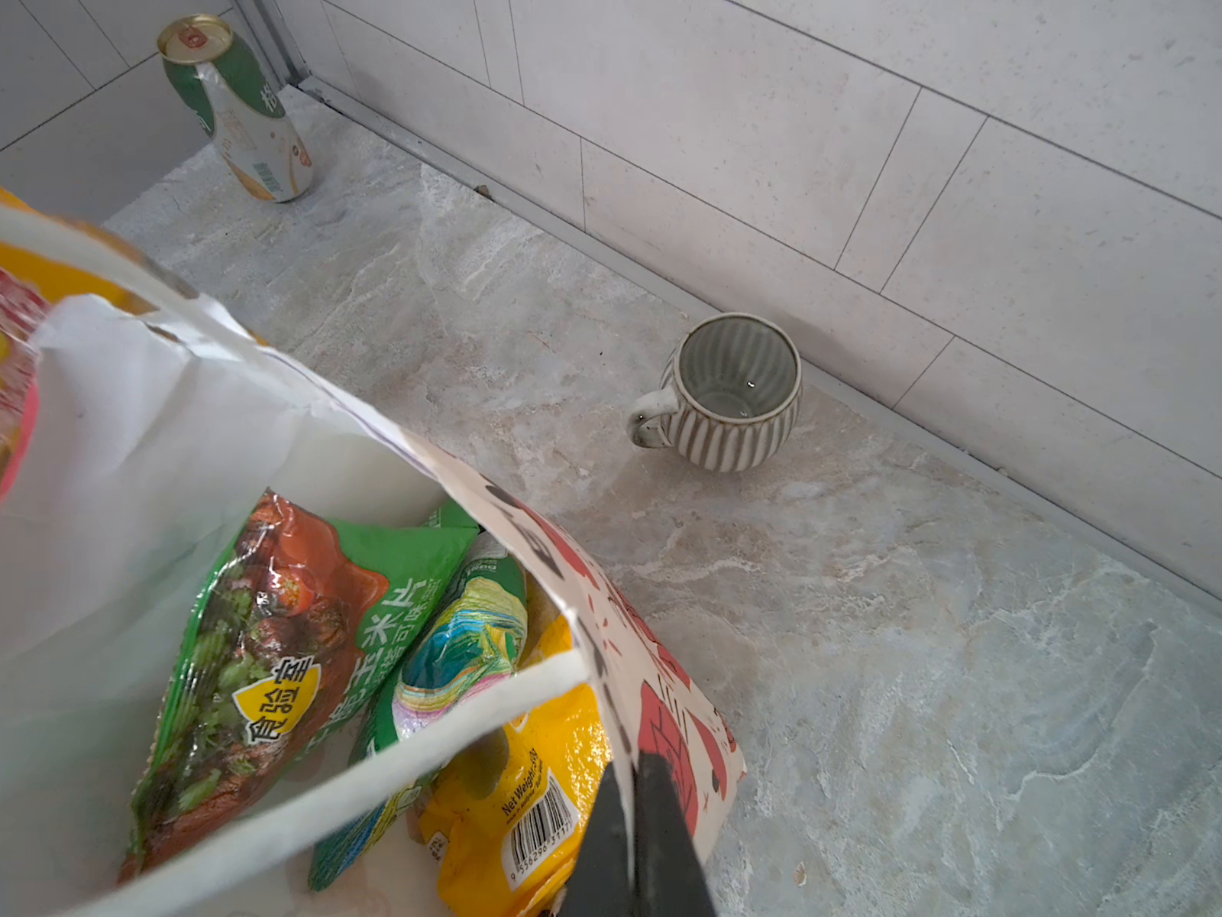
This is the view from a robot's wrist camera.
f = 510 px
| the ribbed grey mug at (x=683, y=418) observed depth (millimeters) | 351 |
| the ribbed grey mug at (x=683, y=418) measured width (millimeters) | 92 |
